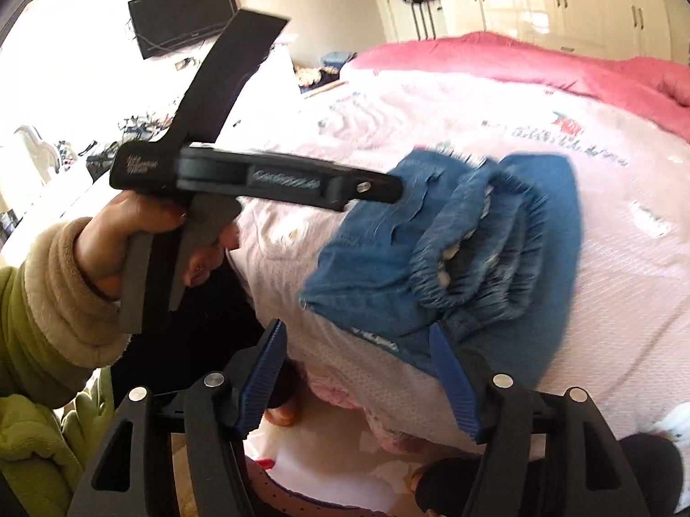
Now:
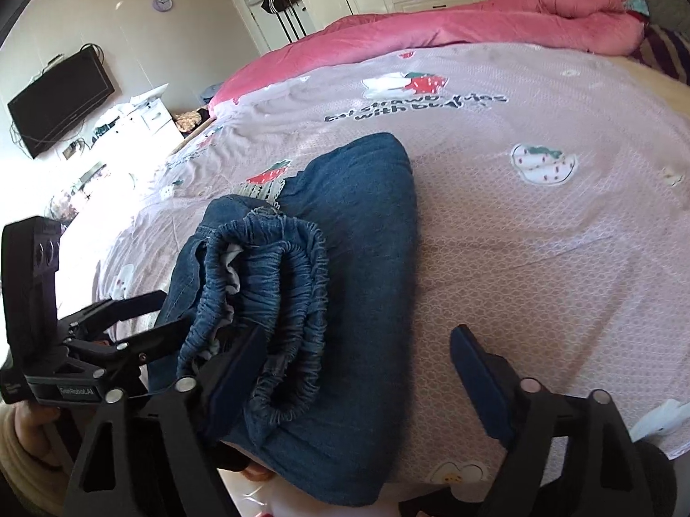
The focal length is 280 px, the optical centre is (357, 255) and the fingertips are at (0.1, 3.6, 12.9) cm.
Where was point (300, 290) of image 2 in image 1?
[526, 233]
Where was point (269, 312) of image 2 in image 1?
[503, 238]
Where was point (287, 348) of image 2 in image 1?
[511, 267]
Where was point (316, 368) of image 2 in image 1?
[531, 286]
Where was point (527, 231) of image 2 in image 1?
[637, 255]
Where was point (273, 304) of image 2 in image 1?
[507, 234]
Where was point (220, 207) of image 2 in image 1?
[432, 156]
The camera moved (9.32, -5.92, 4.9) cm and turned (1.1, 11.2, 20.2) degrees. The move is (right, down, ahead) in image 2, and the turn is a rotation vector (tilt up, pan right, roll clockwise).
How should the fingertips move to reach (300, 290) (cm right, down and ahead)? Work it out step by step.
In image 1: (526, 233)
Lens distortion: too large to triangulate
Depth ≈ 12.4 cm
Right of the camera = (x - centre x) · depth / focal length = (300 - 357) · 12.4 / 280 = -2.5 cm
Down from the camera = (y - centre y) · depth / focal length = (290 - 255) · 12.4 / 280 = 1.6 cm
Offset = (right, down, depth) - fingertips = (-2.5, 1.6, 12.4) - (0.1, 3.6, 12.9) = (-2.6, -2.0, -0.5) cm
Would closing now pinch that exact spot? no
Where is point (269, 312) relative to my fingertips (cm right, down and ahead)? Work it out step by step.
In image 1: (503, 238)
Lens distortion: too large to triangulate
Depth ≈ 12.0 cm
Right of the camera ≈ -4.0 cm
Down from the camera ≈ 2.6 cm
Offset = (right, down, depth) - fingertips = (-4.0, 2.6, 12.0) - (0.1, 3.6, 12.9) = (-4.1, -1.0, -0.9) cm
Would closing now pinch that exact spot? maybe
